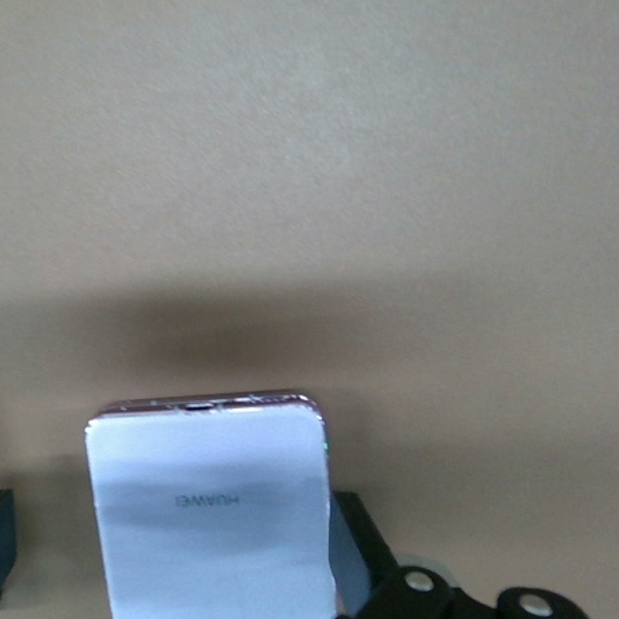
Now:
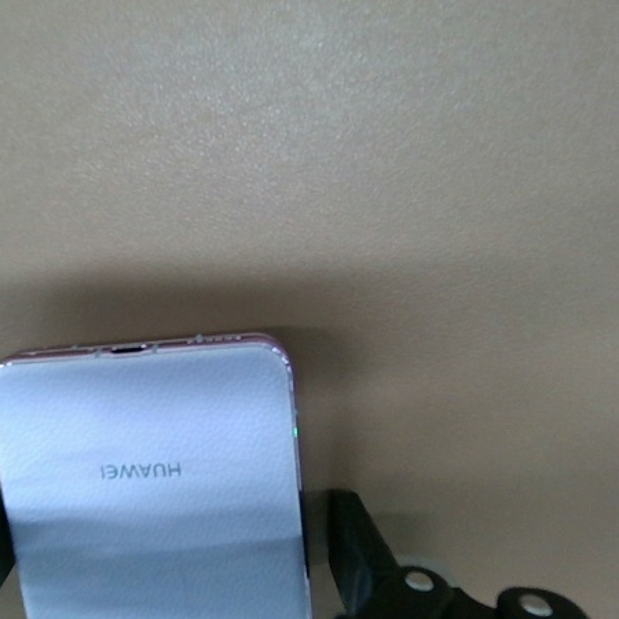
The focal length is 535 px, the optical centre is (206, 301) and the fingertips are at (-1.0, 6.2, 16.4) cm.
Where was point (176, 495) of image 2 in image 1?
[234, 520]
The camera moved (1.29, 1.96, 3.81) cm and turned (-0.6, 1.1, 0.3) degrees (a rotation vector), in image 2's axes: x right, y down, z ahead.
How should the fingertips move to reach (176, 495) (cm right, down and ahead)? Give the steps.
In image 1: (234, 520)
Lens distortion: small
With the camera's turn undone = (234, 520) rotated by (0.6, -1.1, -0.3) degrees = (225, 513)
Disparity in x = 225 - 176 = 49 px
Pixels from centre = 225 - 206 = 19 px
Depth = (focal length * move right - pixels from centre * move ahead) / disparity = (535 * 1.29 - 19 * 3.81) / 49 = (690.15 - 72.39) / 49 = 617.76 / 49 = 12.6 cm
Right of the camera = (x - centre x) * depth / focal length = (176 - 206) * 12.6 / 535 = -0.7 cm
Down from the camera = (y - centre y) * depth / focal length = (495 - 301) * 12.6 / 535 = 4.6 cm
Offset = (right, down, depth) - fingertips = (-0.7, 4.6, 12.6) - (-1.0, 6.2, 16.4) = (0.3, -1.6, -3.8) cm
If I closed now, would that point be between the fingertips? no
